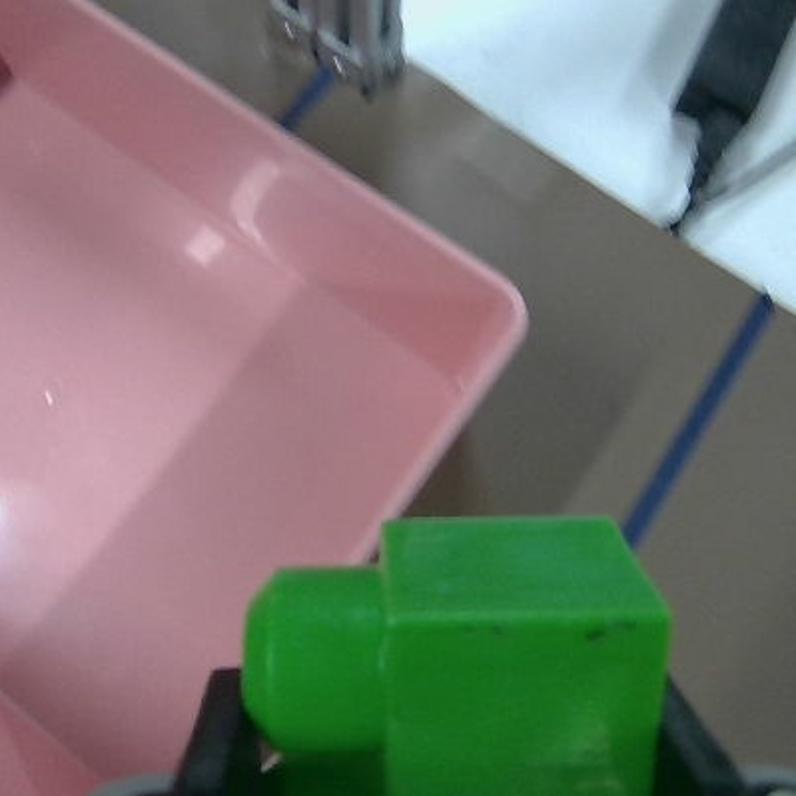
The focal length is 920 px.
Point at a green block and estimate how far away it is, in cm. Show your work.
Position in the image: (491, 663)
Opposite edges: (244, 688), (663, 688)
Size in the image = 663 - 244 = 419 px
Physical size ≈ 5.9 cm
Depth = focal length × physical size / size in the image = 920 × 5.9 / 419 = 13.0 cm
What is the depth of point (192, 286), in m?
0.431
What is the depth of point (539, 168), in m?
0.450
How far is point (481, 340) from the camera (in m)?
0.362
